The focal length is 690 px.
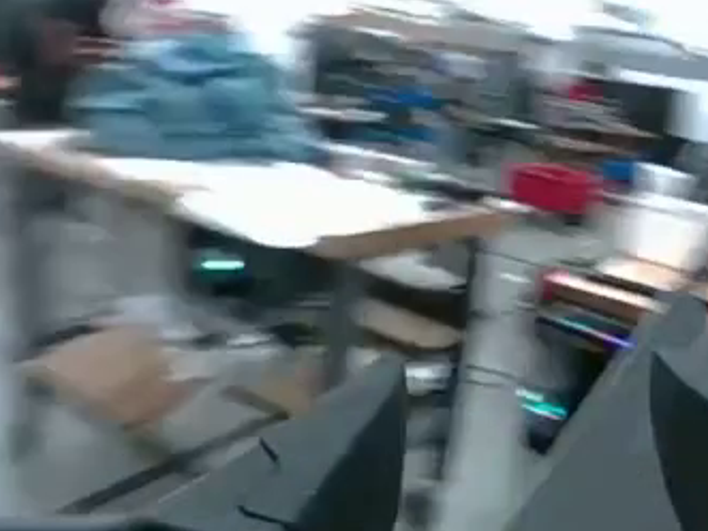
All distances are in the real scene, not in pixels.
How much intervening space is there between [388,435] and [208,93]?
1.828m

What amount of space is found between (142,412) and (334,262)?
2.869ft

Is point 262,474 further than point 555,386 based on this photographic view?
No

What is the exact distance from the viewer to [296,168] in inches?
73.14

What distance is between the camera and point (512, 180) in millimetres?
4115

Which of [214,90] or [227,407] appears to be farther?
[227,407]

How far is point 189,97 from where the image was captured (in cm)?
182.5

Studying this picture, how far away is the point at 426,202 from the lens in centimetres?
172.4

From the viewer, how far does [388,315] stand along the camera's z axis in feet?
6.216

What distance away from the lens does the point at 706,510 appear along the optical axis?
0.080 meters

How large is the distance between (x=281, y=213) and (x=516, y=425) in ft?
5.689

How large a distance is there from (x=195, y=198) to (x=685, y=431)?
1490 millimetres

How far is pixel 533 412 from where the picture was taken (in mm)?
2687

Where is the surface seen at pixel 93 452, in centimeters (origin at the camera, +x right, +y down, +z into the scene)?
(-81.6, 59.7, 237.1)

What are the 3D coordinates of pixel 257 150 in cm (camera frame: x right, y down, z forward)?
(-24.3, -30.1, 188.7)

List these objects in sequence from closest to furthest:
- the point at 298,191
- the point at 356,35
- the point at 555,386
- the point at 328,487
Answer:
1. the point at 328,487
2. the point at 298,191
3. the point at 555,386
4. the point at 356,35

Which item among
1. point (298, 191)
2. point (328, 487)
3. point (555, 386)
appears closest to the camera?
point (328, 487)

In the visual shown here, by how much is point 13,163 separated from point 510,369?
225.2 centimetres

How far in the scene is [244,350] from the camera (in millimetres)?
2140

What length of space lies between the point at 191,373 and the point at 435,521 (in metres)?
0.856

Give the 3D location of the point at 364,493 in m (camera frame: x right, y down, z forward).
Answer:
(0.001, 0.026, 0.079)

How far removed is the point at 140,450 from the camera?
2.405 meters

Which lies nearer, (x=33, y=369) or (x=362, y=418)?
(x=362, y=418)
